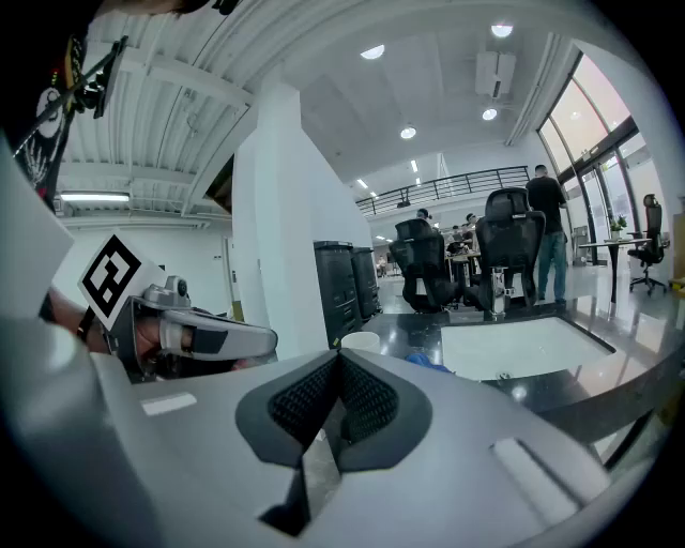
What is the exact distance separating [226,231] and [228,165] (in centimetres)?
232.7

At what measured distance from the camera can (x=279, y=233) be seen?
75.1cm

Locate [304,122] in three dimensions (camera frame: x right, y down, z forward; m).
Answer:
(-1.035, -4.103, 3.451)

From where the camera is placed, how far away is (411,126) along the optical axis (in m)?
3.744

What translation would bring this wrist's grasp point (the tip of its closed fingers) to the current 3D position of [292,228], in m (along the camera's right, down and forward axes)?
(-0.254, -0.280, 0.710)

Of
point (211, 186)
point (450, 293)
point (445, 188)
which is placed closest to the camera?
point (450, 293)

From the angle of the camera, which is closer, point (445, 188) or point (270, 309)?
point (270, 309)

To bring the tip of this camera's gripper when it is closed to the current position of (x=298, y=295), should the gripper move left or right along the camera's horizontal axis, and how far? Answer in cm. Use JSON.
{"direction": "left", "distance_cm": 21.8}

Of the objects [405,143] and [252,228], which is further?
[405,143]

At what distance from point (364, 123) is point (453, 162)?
351.6 centimetres

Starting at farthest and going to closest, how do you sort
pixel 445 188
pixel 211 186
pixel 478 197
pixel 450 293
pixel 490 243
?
pixel 445 188 → pixel 478 197 → pixel 211 186 → pixel 450 293 → pixel 490 243

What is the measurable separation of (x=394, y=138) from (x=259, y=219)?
18.851 ft

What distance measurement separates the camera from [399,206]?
215.31 inches

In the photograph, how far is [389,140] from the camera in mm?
4362

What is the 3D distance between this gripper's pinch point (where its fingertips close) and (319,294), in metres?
0.852

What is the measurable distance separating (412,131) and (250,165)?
5238 millimetres

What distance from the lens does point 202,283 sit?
2.987 meters

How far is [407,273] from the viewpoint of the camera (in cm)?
146.9

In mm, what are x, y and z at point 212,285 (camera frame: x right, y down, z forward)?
(-3015, 320, 3165)

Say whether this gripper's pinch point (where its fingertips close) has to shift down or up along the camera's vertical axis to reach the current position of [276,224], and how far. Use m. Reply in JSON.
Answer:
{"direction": "up", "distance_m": 0.289}

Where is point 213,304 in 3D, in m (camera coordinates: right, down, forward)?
(-2.969, 0.763, 3.120)

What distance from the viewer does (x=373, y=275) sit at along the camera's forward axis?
2.200 metres

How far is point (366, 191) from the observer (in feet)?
20.915

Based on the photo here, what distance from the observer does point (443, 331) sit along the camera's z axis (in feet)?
1.470

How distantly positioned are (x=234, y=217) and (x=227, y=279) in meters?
2.776

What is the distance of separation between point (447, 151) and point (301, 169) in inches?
263.25

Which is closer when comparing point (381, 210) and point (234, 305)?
point (234, 305)
